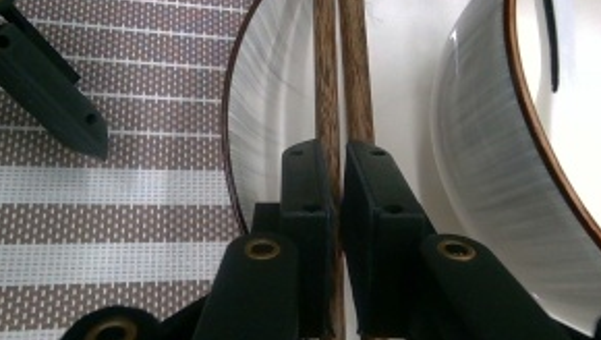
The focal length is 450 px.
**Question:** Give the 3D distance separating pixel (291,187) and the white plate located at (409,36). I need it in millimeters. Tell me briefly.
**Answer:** Close to 114 millimetres.

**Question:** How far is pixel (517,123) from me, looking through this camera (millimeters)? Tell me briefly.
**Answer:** Around 86 millimetres.

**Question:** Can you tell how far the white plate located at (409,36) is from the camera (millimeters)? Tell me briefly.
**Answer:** That's 171 millimetres.

